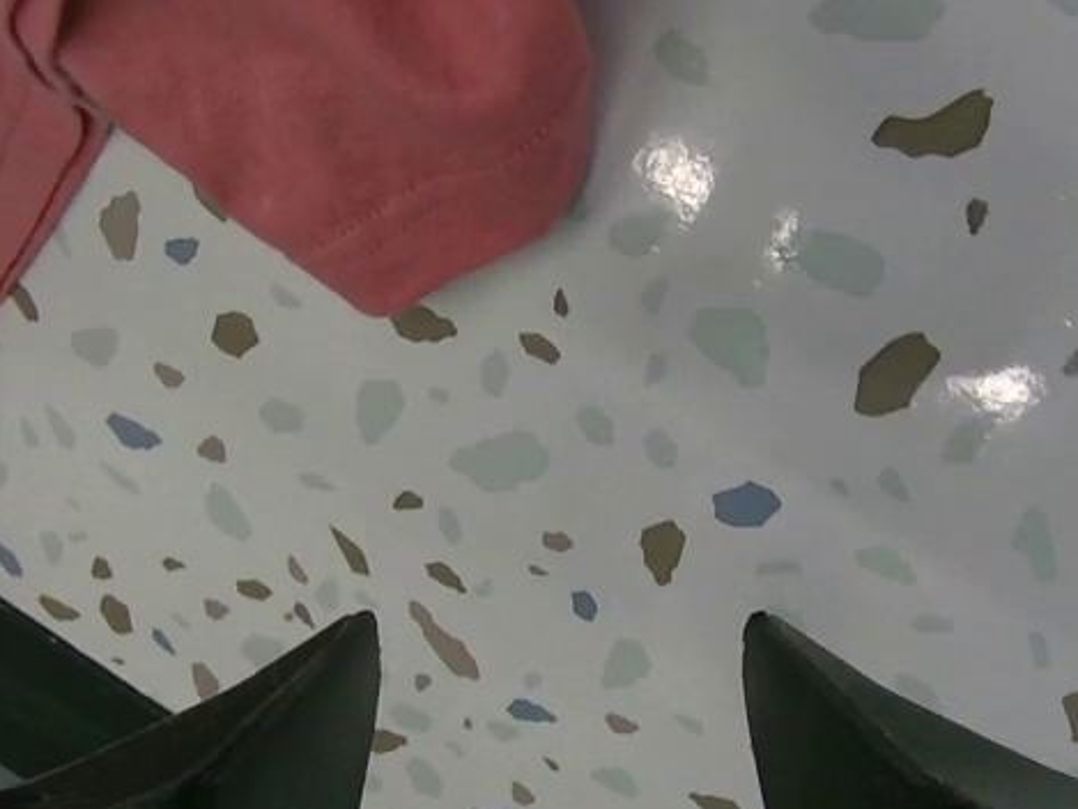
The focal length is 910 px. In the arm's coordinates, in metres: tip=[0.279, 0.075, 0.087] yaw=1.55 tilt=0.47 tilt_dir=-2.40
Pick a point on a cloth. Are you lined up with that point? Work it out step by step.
Cloth: pixel (389, 116)
Going straight down, the gripper lands at: (669, 445)
Error right in the picture ≈ -0.048 m
Error up in the picture ≈ 0.072 m
Picture right, in the arm's axes = (cos(yaw), sin(yaw)) = (cos(1.55), sin(1.55)) = (0.021, 1.000)
Picture up, in the arm's axes = (-sin(yaw), cos(yaw)) = (-1.000, 0.021)
Move = error right × picture right + error up × picture up = -0.048 × (0.021, 1.000) + 0.072 × (-1.000, 0.021) = (-0.073, -0.046) m
Target = tip + move = (0.279, 0.075) + (-0.073, -0.046) = (0.206, 0.029) m
Distance to move = √((-0.073)² + (-0.046)²) = 0.086 m
Lined up (within 0.02 m)? 0.086 ≥ 0.02, so no
